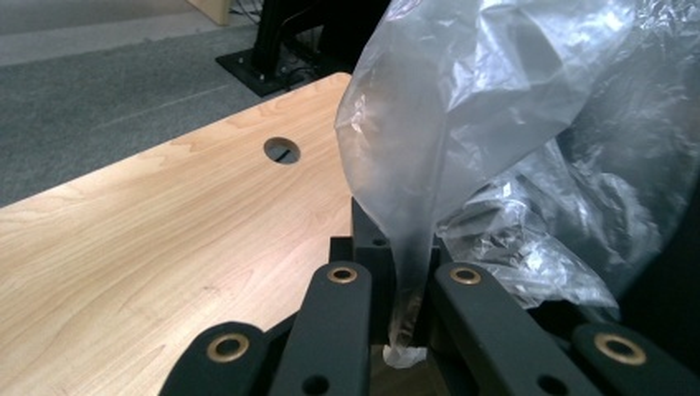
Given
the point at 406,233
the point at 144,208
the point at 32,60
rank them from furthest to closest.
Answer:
the point at 32,60, the point at 144,208, the point at 406,233

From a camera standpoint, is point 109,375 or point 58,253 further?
point 58,253

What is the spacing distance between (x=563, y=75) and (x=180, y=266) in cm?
33.7

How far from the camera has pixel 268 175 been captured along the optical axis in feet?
1.43

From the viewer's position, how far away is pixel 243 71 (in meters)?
1.60

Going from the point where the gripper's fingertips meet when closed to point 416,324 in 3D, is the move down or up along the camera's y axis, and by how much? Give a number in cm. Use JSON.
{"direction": "down", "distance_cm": 2.2}

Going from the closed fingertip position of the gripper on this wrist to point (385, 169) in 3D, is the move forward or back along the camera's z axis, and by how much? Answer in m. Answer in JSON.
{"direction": "back", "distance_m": 0.022}

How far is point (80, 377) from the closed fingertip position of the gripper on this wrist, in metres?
0.28

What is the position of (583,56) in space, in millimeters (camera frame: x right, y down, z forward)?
(52, -31, 79)

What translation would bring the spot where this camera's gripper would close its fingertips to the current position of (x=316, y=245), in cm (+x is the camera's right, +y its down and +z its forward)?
(-4.7, 4.4, 28.2)

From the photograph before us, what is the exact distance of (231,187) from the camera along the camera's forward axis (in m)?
0.41

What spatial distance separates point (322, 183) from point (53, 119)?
1167mm

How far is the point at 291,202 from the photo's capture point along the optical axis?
0.42 meters

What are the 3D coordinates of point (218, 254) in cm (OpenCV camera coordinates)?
(-12.9, 5.6, 35.1)

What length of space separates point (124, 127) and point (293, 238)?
112.2 centimetres

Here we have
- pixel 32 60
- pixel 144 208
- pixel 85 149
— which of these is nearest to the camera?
pixel 144 208

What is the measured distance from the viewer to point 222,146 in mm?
441

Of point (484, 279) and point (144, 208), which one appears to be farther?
point (144, 208)

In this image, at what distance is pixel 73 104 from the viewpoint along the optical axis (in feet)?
3.95

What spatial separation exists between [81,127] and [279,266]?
1165 mm

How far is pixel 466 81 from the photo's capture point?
0.261ft

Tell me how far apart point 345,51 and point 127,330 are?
143.4 cm

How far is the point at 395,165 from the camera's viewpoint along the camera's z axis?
8.9 centimetres

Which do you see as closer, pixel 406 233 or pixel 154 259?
pixel 406 233

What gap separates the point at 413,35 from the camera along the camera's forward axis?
0.09 m

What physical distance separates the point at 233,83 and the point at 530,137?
1.65 meters

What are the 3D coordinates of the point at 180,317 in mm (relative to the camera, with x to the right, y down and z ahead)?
(-144, 102, 304)
